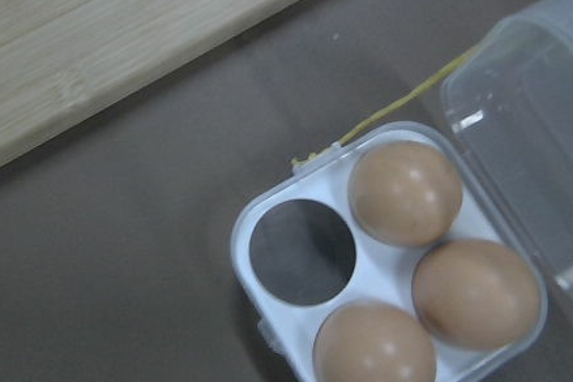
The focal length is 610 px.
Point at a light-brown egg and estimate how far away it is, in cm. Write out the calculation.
Pixel: (405, 185)
Opposite edges: (349, 193), (461, 193)
Size in pixels = 461 − 349 = 112 px
True size ≈ 4.2 cm
Depth = focal length × true size ÷ size in pixels = 610 × 4.2 ÷ 112 = 22.9 cm
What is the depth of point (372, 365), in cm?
20.5
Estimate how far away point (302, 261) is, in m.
0.263
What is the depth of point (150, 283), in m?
0.258
